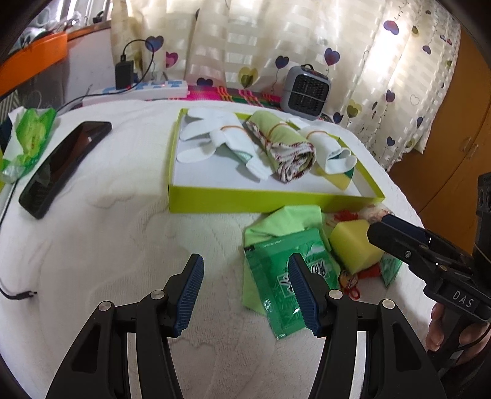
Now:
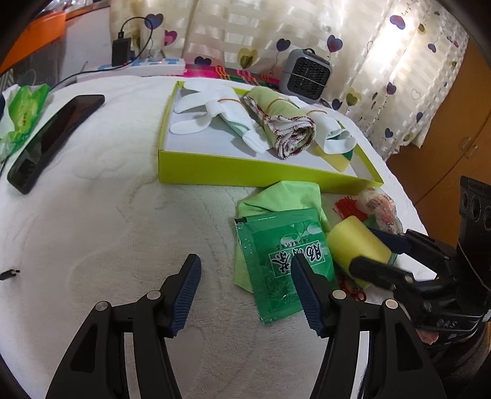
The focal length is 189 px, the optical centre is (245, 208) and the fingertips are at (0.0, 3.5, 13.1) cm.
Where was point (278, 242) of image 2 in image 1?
[284, 264]
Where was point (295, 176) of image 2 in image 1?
[298, 201]
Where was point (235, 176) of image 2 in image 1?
[241, 204]
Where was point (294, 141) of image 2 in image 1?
[296, 166]
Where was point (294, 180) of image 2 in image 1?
[296, 204]
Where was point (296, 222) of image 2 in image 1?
[301, 244]
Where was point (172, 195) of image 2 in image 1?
[182, 224]
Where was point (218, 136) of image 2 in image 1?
[223, 163]
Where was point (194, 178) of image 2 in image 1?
[202, 207]
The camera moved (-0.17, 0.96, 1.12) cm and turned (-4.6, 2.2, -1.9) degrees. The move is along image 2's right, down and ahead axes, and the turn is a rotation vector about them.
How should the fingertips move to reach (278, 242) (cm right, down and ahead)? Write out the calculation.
In image 1: (284, 264)
Lens distortion: small
With the camera's turn undone = (284, 264) rotated by (4.6, -2.2, 1.9) degrees = (274, 249)
Parallax in y = 249 - 242 = 7 px, too small to triangulate
Depth by eye ≈ 13.6 cm
Right of the camera = (x - centre x) * depth / focal length = (278 - 245) * 13.6 / 189 = 2.4 cm
Down from the camera = (y - centre y) * depth / focal length = (242 - 208) * 13.6 / 189 = 2.4 cm
Offset = (right, down, depth) - fingertips = (2.4, 2.4, 13.6) - (0.0, 3.5, 13.1) = (2.4, -1.1, 0.5) cm
Would closing now pinch that exact spot? maybe
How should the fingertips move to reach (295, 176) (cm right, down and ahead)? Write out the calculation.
In image 1: (298, 201)
Lens distortion: small
With the camera's turn undone = (298, 201) rotated by (4.6, -2.2, 1.9) degrees = (291, 188)
Parallax in y = 188 - 176 = 12 px
Pixels from centre = 188 - 208 = -20 px
Depth = (focal length * move down - pixels from centre * move ahead) / parallax = (189 * 0.96 - (-20) * 1.12) / 12 = (181.44 - (-22.4)) / 12 = 203.84 / 12 = 17.0 cm
Right of the camera ≈ 4.7 cm
Down from the camera ≈ -2.9 cm
Offset = (right, down, depth) - fingertips = (4.7, -2.9, 17.0) - (0.0, 3.5, 13.1) = (4.7, -6.4, 3.9) cm
Would closing now pinch that exact spot? no
